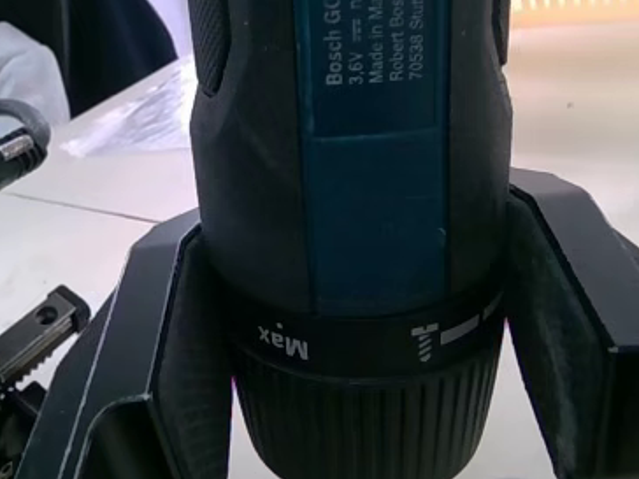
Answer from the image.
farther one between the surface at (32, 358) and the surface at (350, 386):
surface at (32, 358)
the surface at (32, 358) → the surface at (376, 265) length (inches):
5.2
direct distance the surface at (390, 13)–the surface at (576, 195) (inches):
1.3
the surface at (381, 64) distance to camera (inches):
2.5
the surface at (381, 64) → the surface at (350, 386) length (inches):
1.5
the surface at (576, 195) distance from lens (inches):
3.1
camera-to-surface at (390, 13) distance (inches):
2.4
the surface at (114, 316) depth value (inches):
2.7
